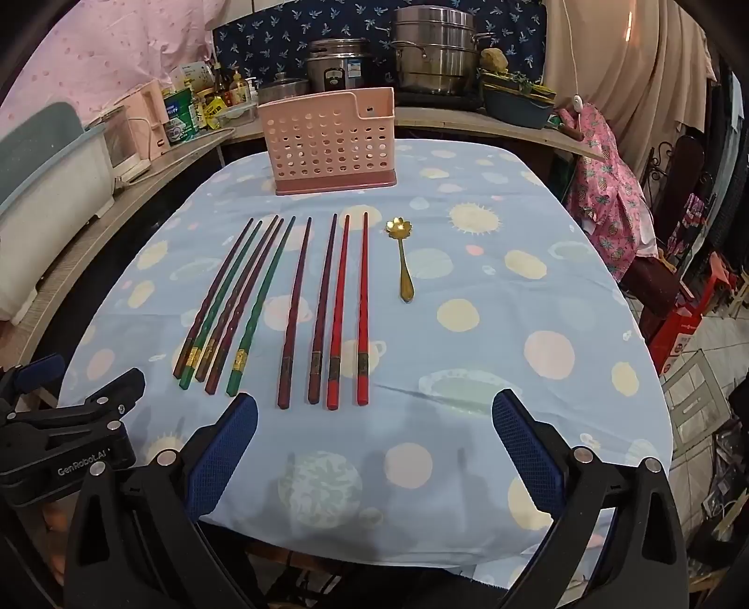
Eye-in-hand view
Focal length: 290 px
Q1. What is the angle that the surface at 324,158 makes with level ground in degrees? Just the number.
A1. 88

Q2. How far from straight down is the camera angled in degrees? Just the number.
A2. 42

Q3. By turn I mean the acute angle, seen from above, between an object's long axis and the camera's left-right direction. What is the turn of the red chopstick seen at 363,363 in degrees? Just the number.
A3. 89

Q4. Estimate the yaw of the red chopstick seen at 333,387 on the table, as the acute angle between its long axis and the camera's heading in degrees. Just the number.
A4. 2

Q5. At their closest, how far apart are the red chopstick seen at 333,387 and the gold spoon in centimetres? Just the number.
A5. 4.3

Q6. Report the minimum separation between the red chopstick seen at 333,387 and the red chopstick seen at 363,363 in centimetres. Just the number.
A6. 1.2

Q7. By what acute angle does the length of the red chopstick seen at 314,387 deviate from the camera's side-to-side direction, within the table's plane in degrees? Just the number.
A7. 89

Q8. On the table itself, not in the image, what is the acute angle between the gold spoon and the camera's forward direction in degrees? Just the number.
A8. 7

